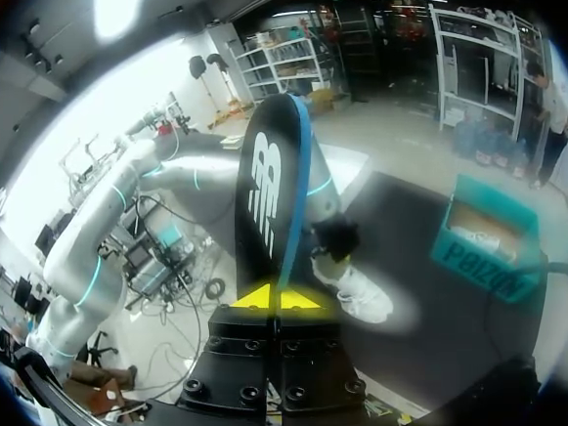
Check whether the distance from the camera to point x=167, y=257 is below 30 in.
Nope
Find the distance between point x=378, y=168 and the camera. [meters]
About 2.031 m
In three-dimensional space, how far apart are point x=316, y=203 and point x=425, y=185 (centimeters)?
About 185.4 cm
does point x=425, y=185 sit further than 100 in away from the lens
Nope
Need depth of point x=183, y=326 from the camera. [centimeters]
About 141.9 cm
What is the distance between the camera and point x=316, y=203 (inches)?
About 16.3 in
